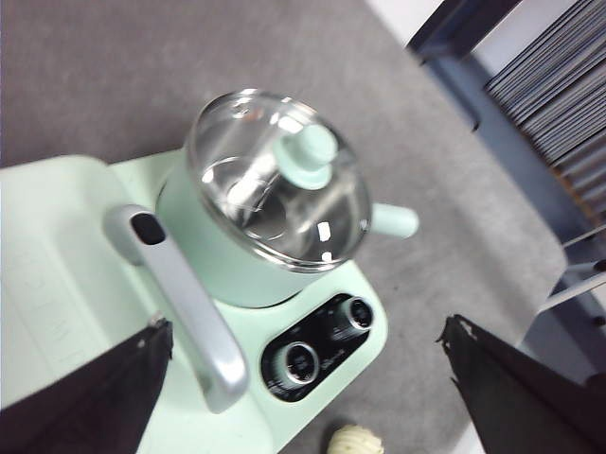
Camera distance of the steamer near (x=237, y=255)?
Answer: 11.5 inches.
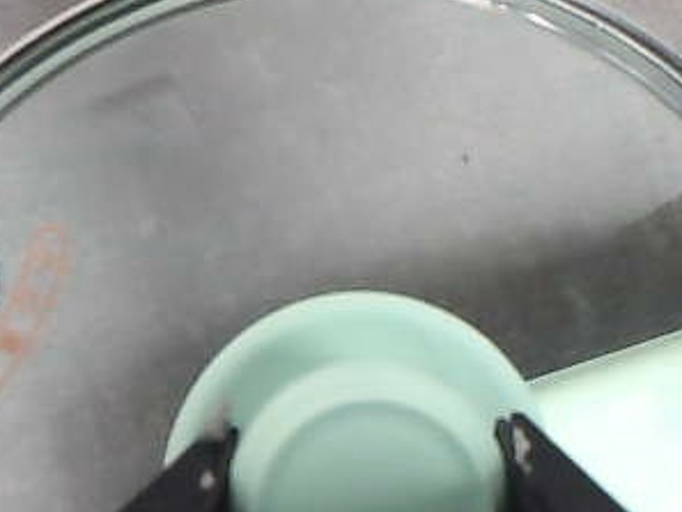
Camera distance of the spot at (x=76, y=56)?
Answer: 5.9 inches.
